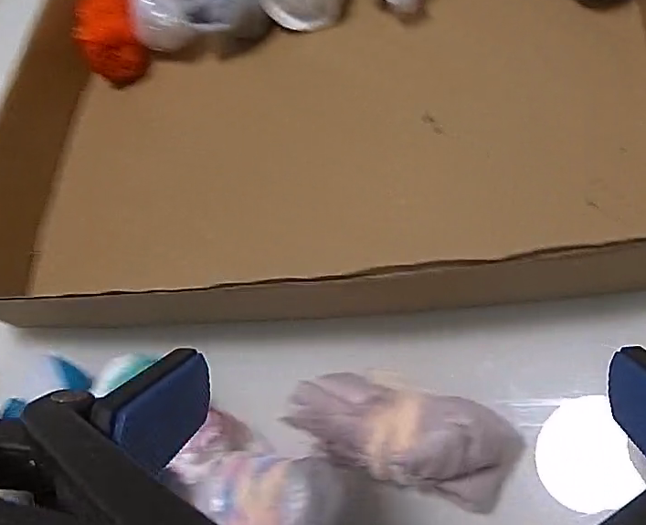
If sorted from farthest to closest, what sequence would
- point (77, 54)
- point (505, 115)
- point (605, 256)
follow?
1. point (77, 54)
2. point (505, 115)
3. point (605, 256)

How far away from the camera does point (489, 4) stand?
0.26 metres

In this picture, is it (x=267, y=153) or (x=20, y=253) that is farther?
(x=20, y=253)

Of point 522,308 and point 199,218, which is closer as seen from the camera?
point 522,308

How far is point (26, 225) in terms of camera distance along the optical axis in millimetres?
337

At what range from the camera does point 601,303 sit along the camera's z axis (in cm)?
20.5

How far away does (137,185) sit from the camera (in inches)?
12.61

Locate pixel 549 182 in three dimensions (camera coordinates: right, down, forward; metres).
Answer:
(0.078, -0.027, 0.225)

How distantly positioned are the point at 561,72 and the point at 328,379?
0.464 feet

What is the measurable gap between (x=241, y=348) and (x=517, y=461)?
0.372 ft

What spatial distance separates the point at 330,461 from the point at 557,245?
0.11 metres

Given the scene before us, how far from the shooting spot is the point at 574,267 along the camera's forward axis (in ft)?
0.60

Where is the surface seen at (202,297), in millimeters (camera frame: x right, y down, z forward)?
(-41, 12, 230)

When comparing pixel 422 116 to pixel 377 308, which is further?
pixel 422 116

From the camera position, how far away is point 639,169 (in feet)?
0.69

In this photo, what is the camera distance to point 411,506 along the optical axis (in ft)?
0.69

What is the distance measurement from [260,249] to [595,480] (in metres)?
0.15

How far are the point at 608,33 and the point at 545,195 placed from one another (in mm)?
73

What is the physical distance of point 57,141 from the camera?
357mm

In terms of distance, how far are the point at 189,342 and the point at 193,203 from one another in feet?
0.21

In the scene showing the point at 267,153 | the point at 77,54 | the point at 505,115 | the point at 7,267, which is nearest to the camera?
the point at 505,115

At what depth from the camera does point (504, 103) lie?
244 millimetres

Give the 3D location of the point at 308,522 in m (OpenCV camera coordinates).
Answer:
(-0.006, 0.076, 0.190)
